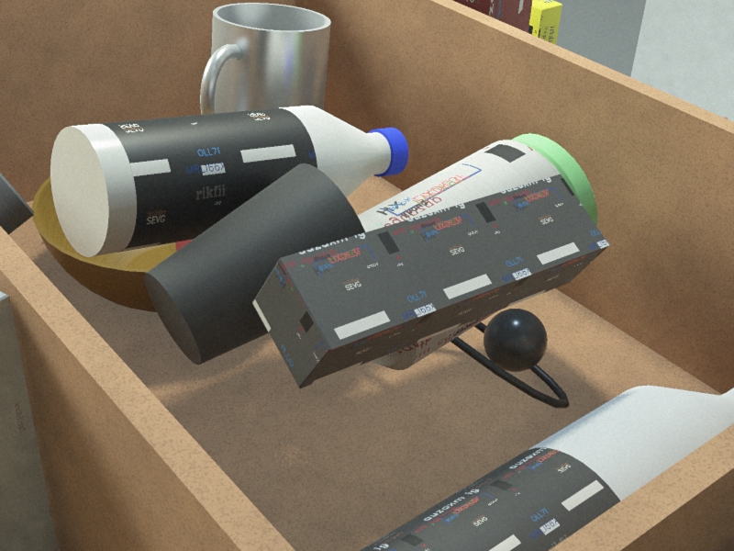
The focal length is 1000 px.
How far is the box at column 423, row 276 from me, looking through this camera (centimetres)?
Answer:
45.5 cm
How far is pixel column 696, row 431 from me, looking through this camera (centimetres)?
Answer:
48.5 cm
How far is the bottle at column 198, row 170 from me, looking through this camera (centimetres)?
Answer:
51.6 cm
